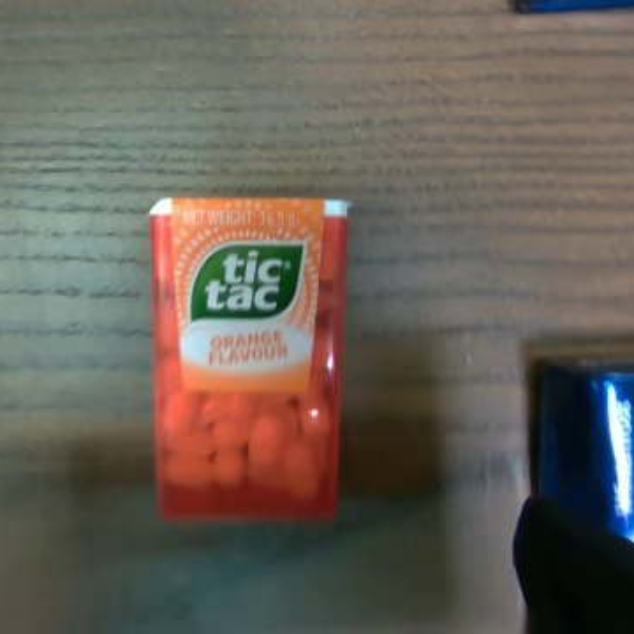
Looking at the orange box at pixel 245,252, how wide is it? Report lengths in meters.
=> 0.035 meters wide.
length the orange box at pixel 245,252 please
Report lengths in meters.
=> Looks like 0.059 meters.
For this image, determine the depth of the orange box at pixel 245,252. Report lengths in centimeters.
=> It's 10.4 centimeters away.
